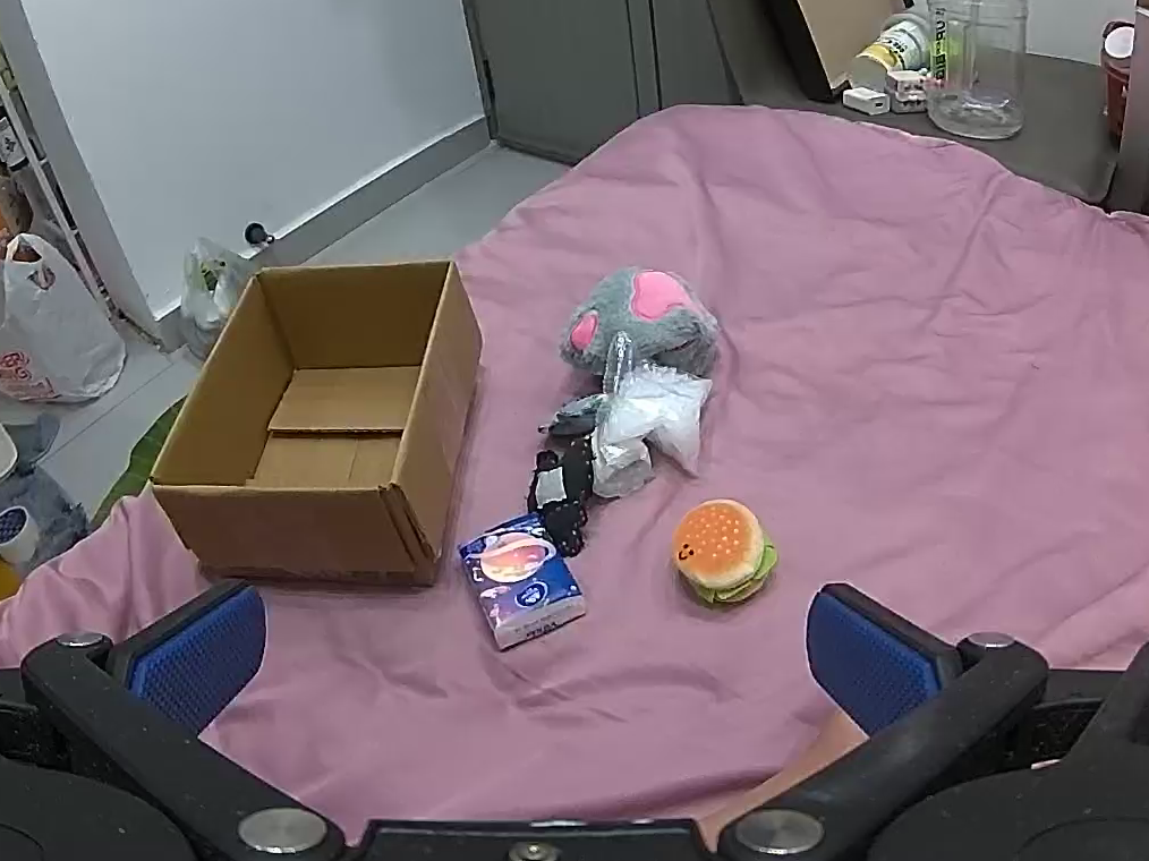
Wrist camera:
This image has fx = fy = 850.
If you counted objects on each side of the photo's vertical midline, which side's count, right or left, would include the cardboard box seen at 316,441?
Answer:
left
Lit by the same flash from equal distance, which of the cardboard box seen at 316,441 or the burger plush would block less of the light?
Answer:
the burger plush
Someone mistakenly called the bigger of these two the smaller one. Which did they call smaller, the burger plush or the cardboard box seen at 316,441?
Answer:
the cardboard box
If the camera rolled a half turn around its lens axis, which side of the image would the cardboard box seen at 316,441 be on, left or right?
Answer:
right
